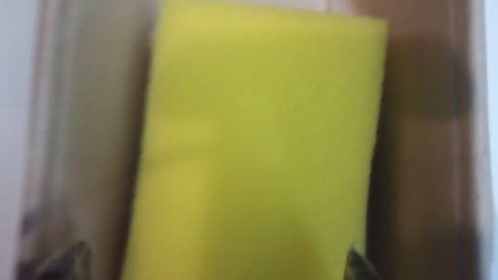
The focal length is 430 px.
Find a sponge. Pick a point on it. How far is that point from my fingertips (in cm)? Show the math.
Where the fingertips would meet: at (217, 254), depth ≈ 9.6 cm
Sponge: at (263, 97), depth ≈ 12.2 cm
Forward = object depth − fingertip depth = 12.2 − 9.6 = 2.6 cm
Right of the fingertips ≈ 1.1 cm
Down from the fingertips ≈ -3.4 cm
Straight-line distance = √(forward² + right² + down²) = √(2.6² + 1.1² + (-3.4)²) = 4.4 cm
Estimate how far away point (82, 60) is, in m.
0.123
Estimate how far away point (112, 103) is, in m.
0.136
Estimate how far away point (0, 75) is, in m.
0.161
